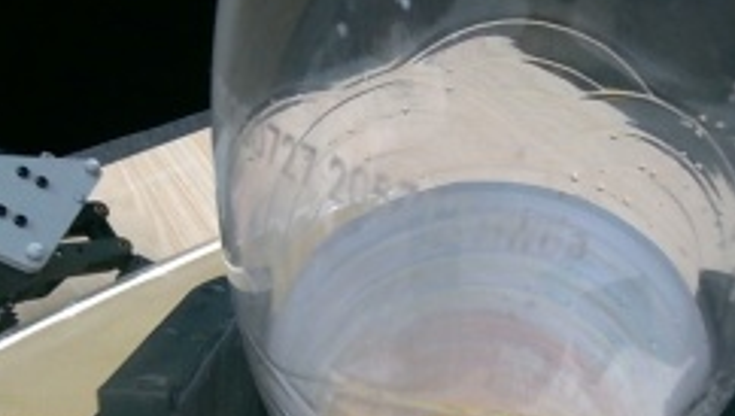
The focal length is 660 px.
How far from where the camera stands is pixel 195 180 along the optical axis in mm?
452

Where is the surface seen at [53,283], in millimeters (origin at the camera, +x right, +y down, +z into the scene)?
(-144, 36, 315)

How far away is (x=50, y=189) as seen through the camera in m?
0.263

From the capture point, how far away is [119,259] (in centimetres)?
34.2

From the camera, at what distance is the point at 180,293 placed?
0.206 m

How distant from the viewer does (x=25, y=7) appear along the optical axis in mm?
704

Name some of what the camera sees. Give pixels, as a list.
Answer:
- bottle (511,314)

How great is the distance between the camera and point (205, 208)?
1.416ft

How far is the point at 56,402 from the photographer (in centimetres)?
19.6

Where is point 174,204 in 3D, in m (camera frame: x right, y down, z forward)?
(-0.121, -0.001, 0.434)

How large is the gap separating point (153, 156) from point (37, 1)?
34.2 centimetres

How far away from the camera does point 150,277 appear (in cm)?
20.0
